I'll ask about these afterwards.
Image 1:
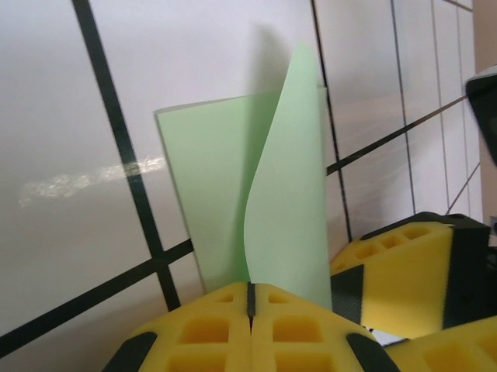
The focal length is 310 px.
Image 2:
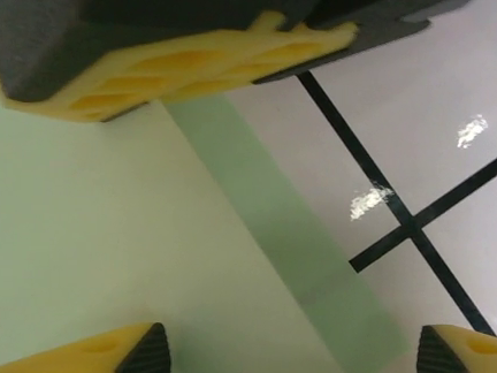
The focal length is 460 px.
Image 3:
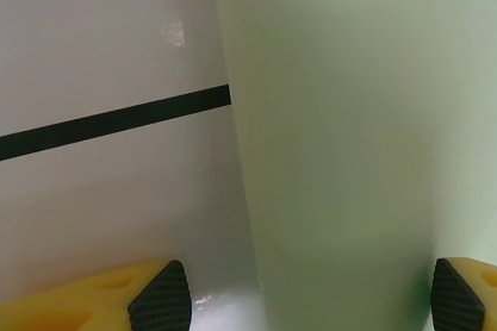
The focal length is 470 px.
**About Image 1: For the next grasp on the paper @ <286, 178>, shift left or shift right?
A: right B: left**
A

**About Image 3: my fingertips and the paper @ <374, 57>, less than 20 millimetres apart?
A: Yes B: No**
B

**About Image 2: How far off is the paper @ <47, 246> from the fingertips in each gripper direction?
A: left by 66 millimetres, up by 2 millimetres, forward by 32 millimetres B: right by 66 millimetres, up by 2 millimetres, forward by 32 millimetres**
A

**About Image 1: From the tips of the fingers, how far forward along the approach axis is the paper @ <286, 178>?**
29 millimetres

